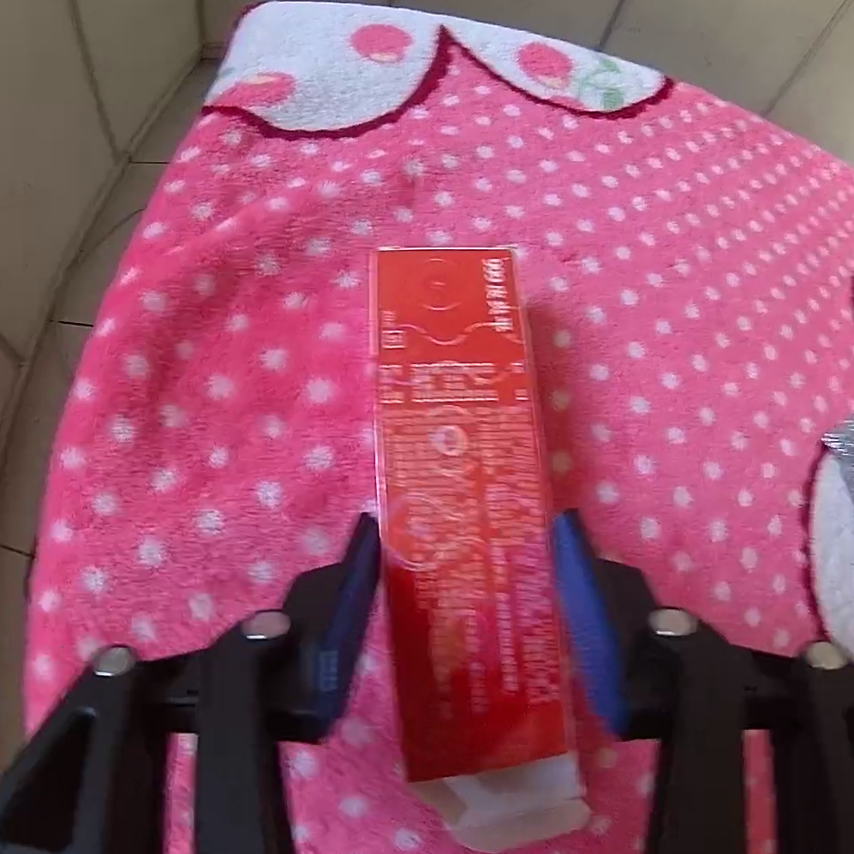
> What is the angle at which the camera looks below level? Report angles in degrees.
Approx. 69 deg.
